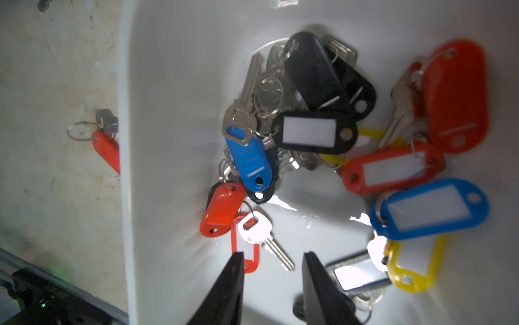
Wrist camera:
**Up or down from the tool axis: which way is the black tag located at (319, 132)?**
To aim directly at the black tag located at (319, 132), the end effector must shift, in its own frame, up.

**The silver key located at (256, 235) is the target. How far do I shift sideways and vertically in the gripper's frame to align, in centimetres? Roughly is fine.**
The sideways and vertical offset from the gripper's axis to the silver key located at (256, 235) is 1 centimetre left and 2 centimetres down.

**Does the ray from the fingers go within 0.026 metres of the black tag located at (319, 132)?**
No.

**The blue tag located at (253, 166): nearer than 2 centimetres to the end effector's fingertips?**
No.

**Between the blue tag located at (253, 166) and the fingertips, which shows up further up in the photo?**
The blue tag located at (253, 166) is further up in the photo.

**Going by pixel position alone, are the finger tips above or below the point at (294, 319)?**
In the image, the finger tips are above the point at (294, 319).

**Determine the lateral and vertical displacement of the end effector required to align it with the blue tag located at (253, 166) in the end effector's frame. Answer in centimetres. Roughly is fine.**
The alignment correction needed for the blue tag located at (253, 166) in the end effector's frame is 1 centimetre left and 3 centimetres up.

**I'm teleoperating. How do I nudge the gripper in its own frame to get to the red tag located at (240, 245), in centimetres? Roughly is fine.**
The fingertips will meet the red tag located at (240, 245) after a gripper-frame move of 2 centimetres left, 3 centimetres down and 4 centimetres forward.

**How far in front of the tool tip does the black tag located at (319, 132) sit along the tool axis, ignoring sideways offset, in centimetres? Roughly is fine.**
Around 4 centimetres forward.

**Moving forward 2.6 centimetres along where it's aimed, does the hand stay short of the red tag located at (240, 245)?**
Yes.

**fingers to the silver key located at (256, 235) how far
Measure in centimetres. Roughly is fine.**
Around 4 centimetres to the silver key located at (256, 235).

